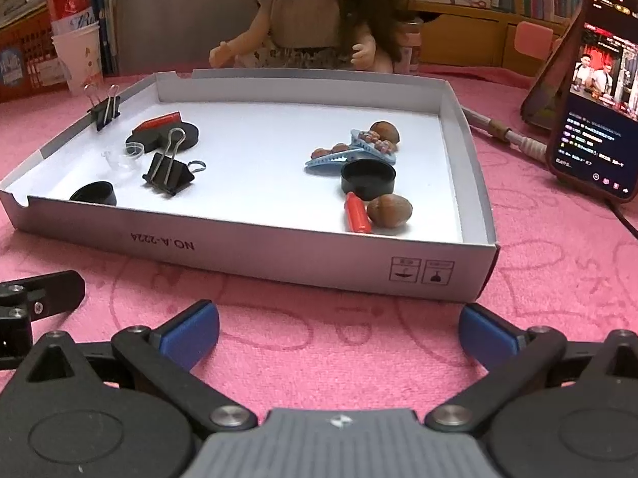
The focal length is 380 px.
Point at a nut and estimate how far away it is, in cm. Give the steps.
Position in the image: (389, 210)
Edges: (366, 211), (412, 211)
Apparent span = 412 - 366 = 46 px
Physical span: about 2.4 cm
Depth = focal length * physical span / apparent span = 380 * 2.4 / 46 = 19.8 cm
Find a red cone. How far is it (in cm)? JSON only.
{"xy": [357, 213], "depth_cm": 20.5}
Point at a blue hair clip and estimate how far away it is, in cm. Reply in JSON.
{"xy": [352, 152], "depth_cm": 24.8}
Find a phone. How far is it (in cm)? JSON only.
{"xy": [607, 90], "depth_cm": 22.1}
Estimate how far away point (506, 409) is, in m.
0.055
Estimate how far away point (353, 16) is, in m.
0.372
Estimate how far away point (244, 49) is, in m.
0.389
